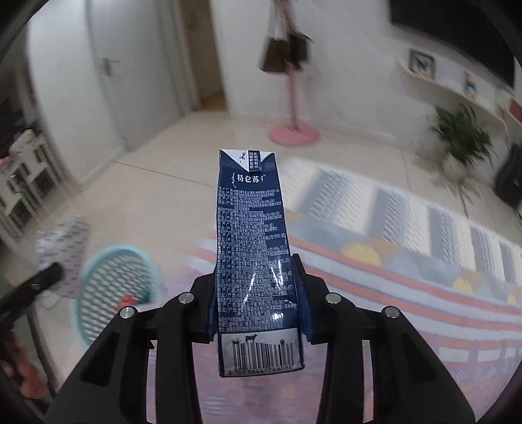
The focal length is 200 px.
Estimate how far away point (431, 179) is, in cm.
92.9
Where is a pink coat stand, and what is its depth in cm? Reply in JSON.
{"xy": [292, 134], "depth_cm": 132.2}
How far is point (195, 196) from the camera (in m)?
1.00
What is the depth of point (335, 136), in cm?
132.4
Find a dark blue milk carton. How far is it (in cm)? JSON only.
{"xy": [258, 311], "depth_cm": 8.3}
